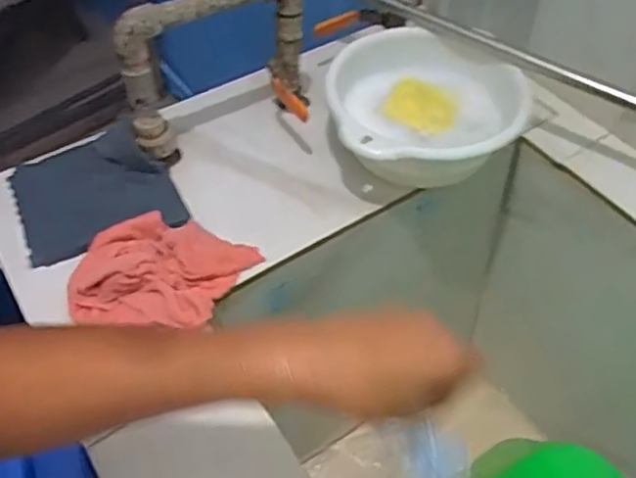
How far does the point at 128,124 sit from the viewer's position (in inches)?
25.26

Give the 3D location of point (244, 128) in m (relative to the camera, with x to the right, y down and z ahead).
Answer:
(-0.085, -0.126, 0.722)

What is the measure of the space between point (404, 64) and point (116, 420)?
0.52 meters

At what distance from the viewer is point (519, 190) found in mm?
773

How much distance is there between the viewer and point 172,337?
0.34 meters

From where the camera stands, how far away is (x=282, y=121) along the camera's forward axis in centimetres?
72.7

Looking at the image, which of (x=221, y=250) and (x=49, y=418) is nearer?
(x=49, y=418)

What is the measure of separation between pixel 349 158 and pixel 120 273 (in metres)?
0.28

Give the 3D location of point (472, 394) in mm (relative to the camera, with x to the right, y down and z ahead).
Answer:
(215, 216, 878)

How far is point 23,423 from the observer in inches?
13.18

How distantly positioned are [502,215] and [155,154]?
440mm

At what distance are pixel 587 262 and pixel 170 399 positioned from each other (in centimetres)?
53.8

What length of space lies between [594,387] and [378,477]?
0.33 metres

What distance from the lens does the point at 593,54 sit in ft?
2.25

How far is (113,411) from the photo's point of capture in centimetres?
33.6

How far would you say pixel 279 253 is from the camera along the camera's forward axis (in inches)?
23.36

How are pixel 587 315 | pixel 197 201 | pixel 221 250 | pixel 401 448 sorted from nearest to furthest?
pixel 221 250, pixel 197 201, pixel 587 315, pixel 401 448

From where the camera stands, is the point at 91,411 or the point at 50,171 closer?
the point at 91,411

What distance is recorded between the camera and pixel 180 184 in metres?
0.66

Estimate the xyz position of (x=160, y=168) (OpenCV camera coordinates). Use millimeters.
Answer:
(-162, -72, 652)

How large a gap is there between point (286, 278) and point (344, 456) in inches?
15.25

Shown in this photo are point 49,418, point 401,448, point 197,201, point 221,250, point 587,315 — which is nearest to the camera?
point 49,418

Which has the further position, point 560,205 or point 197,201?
point 560,205
